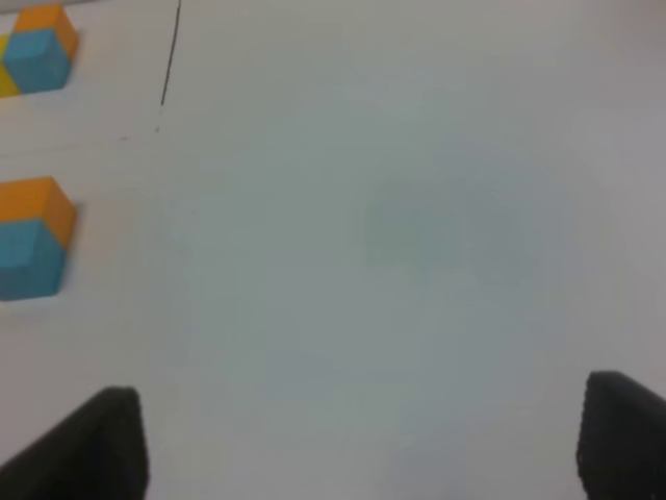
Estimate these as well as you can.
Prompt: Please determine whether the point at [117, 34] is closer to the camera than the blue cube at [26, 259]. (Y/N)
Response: N

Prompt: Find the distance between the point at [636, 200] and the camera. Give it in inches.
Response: 16.9 inches

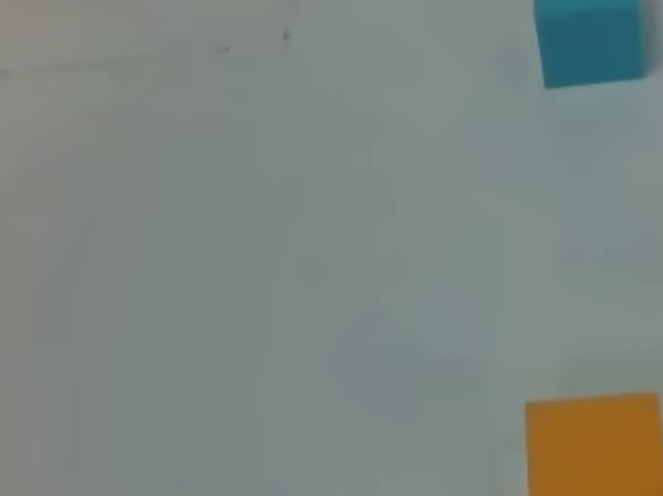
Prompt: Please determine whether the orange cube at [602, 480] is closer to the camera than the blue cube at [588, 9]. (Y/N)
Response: Y

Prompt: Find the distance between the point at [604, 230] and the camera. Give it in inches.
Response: 17.6 inches

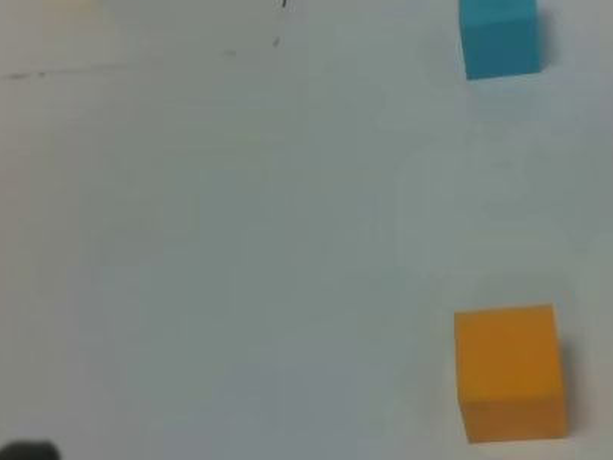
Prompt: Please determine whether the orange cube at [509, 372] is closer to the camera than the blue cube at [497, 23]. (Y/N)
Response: Y

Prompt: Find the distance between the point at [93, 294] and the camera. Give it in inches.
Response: 18.5 inches

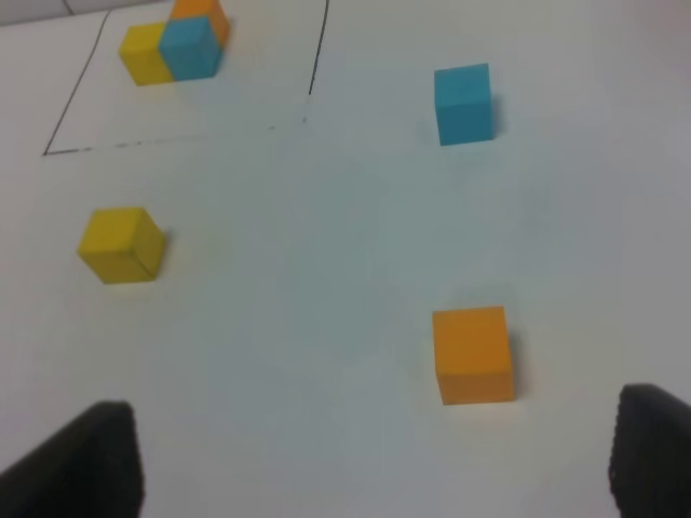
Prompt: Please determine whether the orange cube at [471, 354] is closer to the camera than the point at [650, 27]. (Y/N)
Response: Y

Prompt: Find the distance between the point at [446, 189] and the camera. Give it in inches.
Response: 18.7 inches

